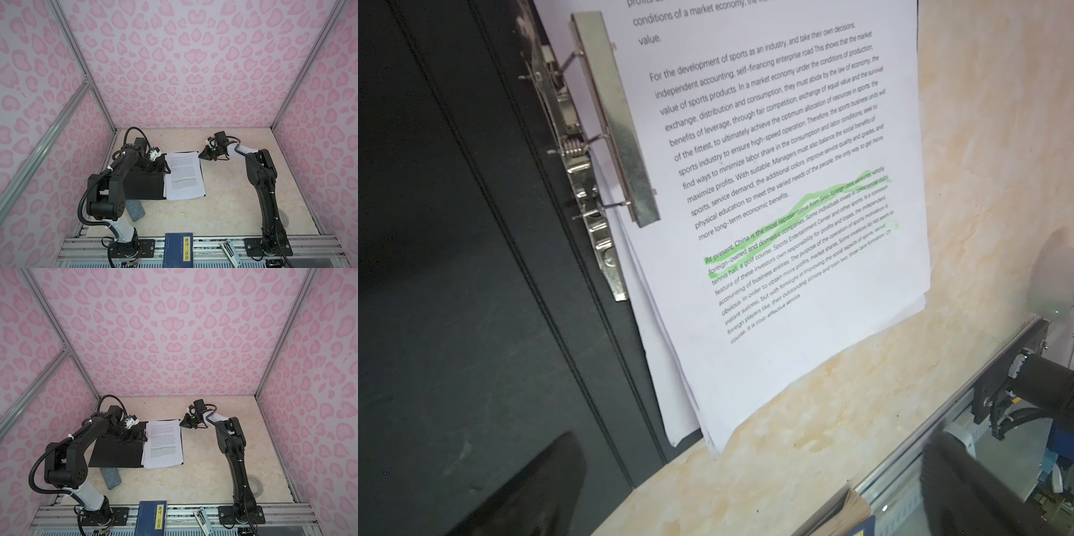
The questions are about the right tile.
Find the left/right offset of the metal clip @ x=613, y=117 relative to the tips of the gripper.
Maybe 0.049 meters to the left.

How far must you still advance to be level with the metal clip @ x=613, y=117?
0.075 meters along the approach axis.

